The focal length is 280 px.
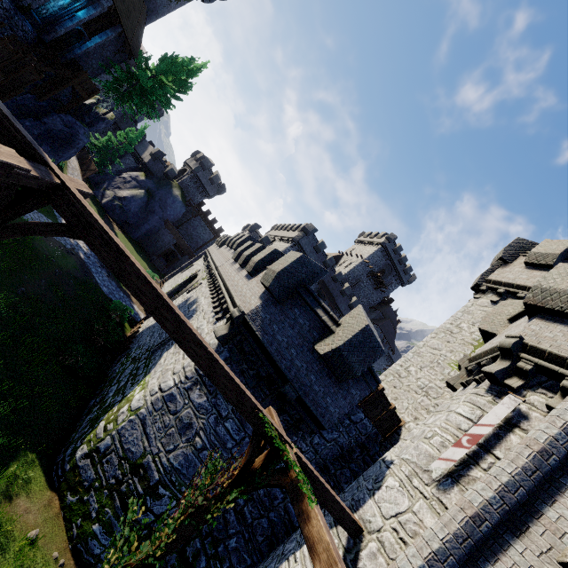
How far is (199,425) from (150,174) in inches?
1837

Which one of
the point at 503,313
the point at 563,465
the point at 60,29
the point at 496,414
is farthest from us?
the point at 60,29

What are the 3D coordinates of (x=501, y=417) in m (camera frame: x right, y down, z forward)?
(5.42, 3.32, 7.07)

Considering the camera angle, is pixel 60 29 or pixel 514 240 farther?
pixel 60 29

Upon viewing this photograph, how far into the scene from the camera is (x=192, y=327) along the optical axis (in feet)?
16.0

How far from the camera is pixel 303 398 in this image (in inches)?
368

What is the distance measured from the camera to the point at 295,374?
9.37 metres

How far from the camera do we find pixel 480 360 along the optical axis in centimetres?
973

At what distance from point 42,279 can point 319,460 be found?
1722 cm

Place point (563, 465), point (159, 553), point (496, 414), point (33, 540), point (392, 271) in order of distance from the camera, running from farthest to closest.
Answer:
point (392, 271), point (33, 540), point (496, 414), point (563, 465), point (159, 553)

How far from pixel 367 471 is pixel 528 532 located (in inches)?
190

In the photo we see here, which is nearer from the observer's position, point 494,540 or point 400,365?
point 494,540

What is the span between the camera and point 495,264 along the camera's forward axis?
53.8 ft

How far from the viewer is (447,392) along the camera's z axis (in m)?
12.3

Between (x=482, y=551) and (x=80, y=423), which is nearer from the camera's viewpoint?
(x=482, y=551)

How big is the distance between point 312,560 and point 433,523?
4.20 metres

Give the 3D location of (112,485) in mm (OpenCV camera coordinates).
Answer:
(-5645, 6608, 9336)

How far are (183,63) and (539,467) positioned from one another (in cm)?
3804

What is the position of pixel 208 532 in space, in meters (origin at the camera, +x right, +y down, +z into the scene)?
(-2.68, 8.76, 10.03)

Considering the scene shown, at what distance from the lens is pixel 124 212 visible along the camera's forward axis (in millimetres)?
40969

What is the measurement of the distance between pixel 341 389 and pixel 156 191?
148ft

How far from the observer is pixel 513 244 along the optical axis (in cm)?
1648

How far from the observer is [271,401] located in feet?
30.7
